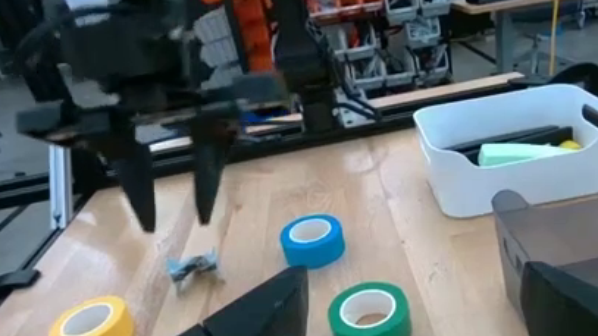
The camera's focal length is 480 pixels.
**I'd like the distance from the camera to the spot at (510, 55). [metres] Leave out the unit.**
2.62

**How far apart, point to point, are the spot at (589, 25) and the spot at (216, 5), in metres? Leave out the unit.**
3.74

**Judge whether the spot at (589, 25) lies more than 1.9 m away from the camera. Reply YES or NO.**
YES

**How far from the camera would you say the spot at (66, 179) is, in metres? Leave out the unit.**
0.71

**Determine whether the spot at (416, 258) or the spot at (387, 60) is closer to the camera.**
spot at (416, 258)

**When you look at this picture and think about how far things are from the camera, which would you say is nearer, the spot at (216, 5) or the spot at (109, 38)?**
spot at (109, 38)

